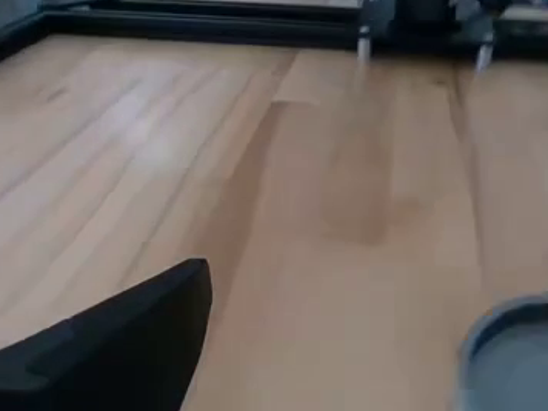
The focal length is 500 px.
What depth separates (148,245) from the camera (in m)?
0.252

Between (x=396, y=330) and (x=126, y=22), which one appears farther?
(x=126, y=22)

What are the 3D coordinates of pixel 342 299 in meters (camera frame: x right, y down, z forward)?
(0.030, 0.040, 0.213)

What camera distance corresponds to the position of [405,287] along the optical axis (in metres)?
0.216

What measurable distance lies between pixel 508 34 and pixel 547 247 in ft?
0.866

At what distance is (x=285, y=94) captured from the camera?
0.382 meters

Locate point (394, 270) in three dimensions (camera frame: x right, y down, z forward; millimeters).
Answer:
(56, 30, 224)

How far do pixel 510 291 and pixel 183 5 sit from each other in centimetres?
44.3

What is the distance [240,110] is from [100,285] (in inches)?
6.92

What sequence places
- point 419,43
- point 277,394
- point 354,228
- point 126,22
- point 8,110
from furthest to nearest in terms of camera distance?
point 126,22, point 419,43, point 8,110, point 354,228, point 277,394

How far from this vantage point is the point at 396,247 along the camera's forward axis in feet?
0.777

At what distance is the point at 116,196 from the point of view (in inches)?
11.29

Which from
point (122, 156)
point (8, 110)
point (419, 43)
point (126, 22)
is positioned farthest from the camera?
point (126, 22)

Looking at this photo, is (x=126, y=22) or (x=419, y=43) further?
(x=126, y=22)

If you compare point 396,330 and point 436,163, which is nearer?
point 396,330

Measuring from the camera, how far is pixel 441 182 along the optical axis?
0.909ft

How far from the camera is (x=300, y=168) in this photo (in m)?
0.298

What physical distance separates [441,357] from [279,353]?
0.062 meters

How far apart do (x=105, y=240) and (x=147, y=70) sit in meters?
0.221

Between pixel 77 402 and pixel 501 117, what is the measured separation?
1.110 ft

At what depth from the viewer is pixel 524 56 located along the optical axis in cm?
41.7

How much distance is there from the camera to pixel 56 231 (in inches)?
10.43

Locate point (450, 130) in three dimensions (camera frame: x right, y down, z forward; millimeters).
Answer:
(120, -51, 325)
